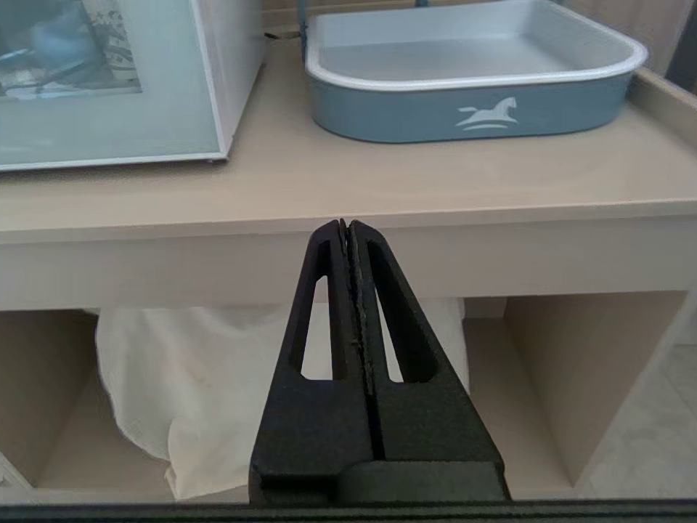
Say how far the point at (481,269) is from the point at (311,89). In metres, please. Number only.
0.255
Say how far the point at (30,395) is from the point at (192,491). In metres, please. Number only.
0.290
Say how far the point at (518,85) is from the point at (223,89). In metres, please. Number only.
0.265
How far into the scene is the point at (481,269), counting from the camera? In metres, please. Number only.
0.424
